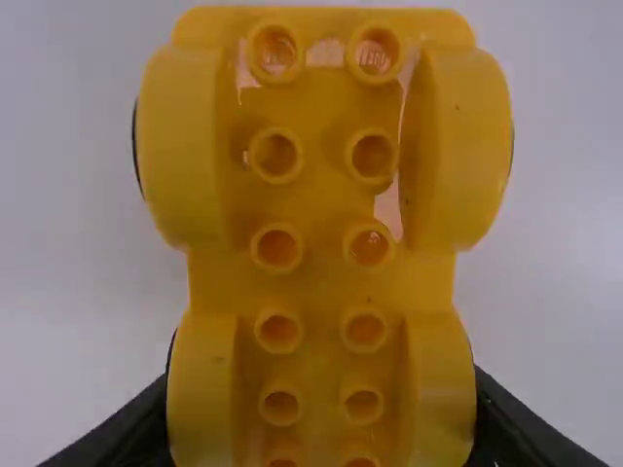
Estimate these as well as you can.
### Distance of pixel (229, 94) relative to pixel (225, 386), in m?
0.049 m

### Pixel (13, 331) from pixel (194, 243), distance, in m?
0.134 m

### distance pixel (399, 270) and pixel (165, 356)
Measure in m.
0.117 m

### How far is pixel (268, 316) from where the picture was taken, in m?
0.069 m

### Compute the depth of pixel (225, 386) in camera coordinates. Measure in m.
0.065 m

